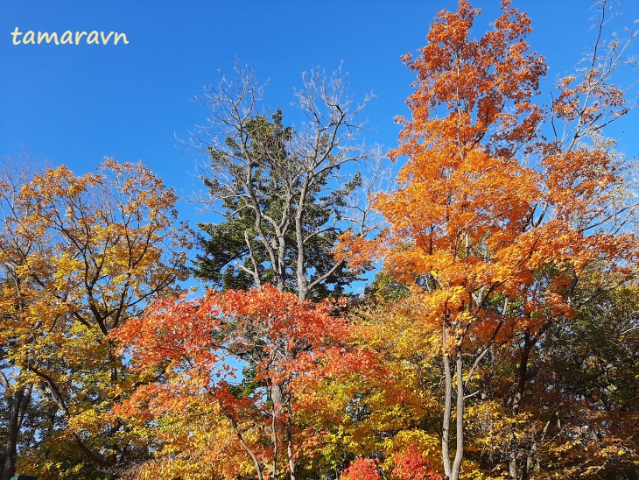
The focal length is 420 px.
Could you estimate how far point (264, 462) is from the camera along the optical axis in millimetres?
9703

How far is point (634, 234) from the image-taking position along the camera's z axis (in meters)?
10.2

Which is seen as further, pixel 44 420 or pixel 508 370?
pixel 44 420

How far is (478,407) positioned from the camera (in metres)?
11.4

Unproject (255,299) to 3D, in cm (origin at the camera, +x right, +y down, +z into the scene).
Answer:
(-137, 125, 897)

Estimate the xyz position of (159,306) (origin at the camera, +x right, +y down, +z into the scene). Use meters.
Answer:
(-3.27, 1.35, 8.66)

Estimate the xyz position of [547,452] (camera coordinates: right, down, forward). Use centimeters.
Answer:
(667, 621, 1236)

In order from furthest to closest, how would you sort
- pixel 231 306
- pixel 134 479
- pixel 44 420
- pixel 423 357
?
pixel 44 420, pixel 423 357, pixel 134 479, pixel 231 306

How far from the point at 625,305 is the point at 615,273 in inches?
214

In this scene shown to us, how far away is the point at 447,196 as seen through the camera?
10.1m

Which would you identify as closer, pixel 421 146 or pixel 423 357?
pixel 421 146

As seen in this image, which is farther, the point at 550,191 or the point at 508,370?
the point at 508,370

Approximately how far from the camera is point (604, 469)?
12.5 meters

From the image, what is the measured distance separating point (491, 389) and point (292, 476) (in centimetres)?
747

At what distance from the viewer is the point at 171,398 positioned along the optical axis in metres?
8.46

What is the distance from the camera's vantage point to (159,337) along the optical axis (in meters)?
8.50

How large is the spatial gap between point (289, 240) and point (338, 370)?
14.8m

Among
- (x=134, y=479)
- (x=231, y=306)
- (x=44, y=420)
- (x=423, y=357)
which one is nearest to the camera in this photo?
(x=231, y=306)

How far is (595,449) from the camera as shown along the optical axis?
1170cm

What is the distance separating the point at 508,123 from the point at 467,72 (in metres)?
1.80

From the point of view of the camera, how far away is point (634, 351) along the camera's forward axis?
1455 cm

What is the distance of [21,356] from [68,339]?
1.50 m

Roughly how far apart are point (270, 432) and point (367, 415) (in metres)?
4.24
